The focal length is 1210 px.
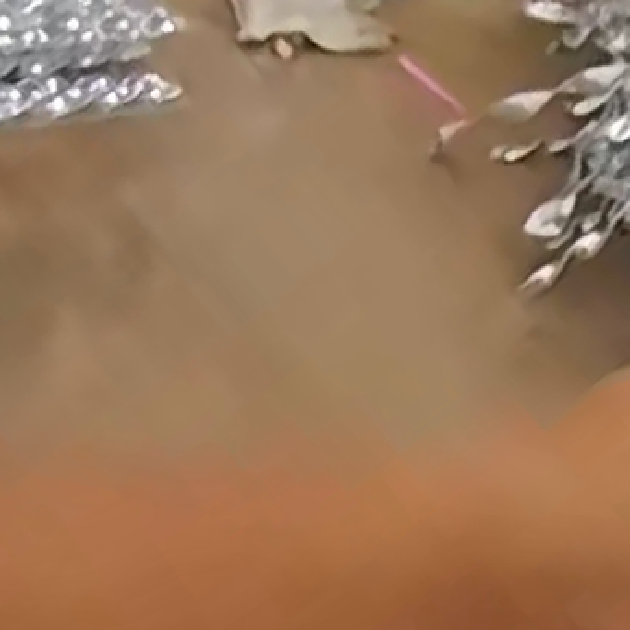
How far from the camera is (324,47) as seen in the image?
947 mm

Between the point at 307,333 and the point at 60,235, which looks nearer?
the point at 307,333

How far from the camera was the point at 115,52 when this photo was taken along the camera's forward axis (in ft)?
2.85

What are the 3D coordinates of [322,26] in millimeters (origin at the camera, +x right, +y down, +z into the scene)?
(5, -226, 948)

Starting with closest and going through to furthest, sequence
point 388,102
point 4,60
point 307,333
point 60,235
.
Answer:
point 307,333
point 60,235
point 4,60
point 388,102

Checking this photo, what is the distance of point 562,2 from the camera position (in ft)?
3.00

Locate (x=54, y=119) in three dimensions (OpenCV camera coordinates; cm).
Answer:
(-18.0, -13.6, 81.9)

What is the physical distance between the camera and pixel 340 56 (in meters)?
0.95

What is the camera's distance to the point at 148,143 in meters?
0.81

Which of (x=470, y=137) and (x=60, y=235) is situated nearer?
(x=60, y=235)

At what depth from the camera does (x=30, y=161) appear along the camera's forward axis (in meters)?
0.76

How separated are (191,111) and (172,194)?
0.11m

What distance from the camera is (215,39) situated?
93.1cm

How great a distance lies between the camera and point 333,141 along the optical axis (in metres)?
0.82

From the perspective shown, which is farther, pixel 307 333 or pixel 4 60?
pixel 4 60

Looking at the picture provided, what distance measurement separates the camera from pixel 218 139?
0.81 m

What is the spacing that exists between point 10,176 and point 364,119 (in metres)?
0.26

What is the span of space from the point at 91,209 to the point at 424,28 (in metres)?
0.45

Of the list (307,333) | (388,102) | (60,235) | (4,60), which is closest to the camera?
(307,333)

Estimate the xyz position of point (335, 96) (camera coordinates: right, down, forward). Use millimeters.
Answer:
(14, -159, 880)

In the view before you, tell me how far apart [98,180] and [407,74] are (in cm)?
30.4

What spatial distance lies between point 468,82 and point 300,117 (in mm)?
276

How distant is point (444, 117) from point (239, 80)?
0.16 meters
